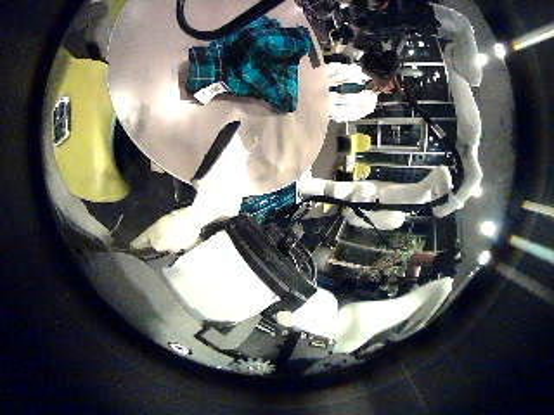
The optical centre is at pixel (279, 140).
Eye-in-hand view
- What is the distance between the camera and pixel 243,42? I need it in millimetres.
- Depth: 165 millimetres.
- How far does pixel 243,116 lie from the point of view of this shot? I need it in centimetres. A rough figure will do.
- Approximately 29 centimetres.
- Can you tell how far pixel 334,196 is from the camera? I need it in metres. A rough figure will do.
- Its depth is about 0.46 metres.
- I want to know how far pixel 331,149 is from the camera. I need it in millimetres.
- I'd say 2830 millimetres.
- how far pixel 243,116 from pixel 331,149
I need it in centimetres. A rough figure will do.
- Straight line: 285 centimetres.
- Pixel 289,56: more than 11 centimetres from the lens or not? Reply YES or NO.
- YES.
